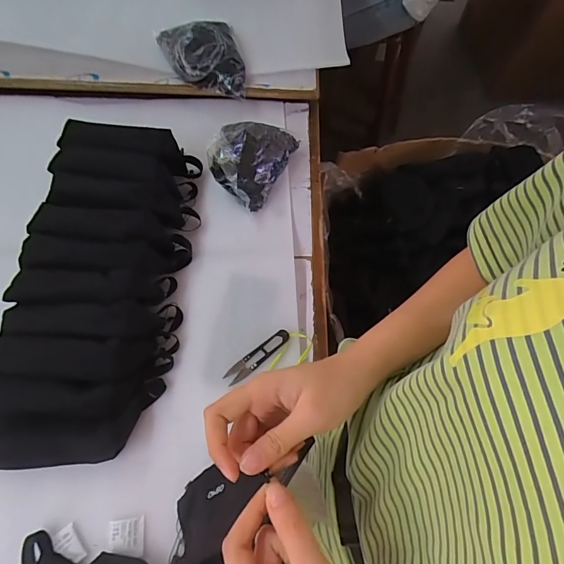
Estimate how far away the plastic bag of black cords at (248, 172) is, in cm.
63.6
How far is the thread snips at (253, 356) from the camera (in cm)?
52.6
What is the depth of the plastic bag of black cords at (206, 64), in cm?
68.6
